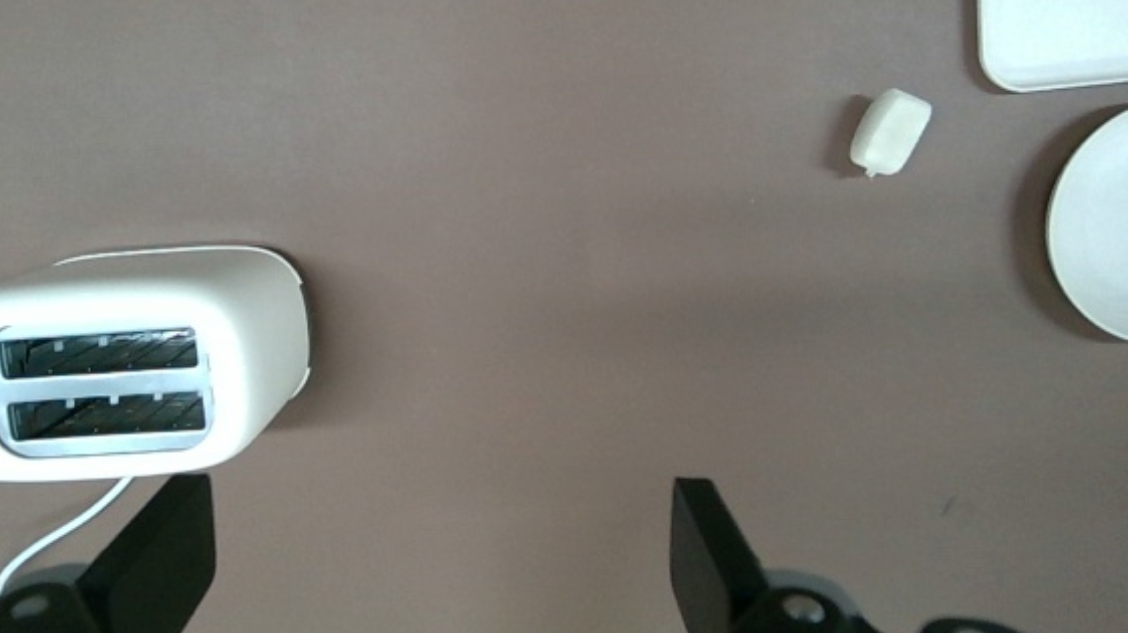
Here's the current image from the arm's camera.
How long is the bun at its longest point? 7 centimetres.
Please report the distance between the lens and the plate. 63 centimetres.
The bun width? 4 centimetres.
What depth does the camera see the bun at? 59 centimetres.
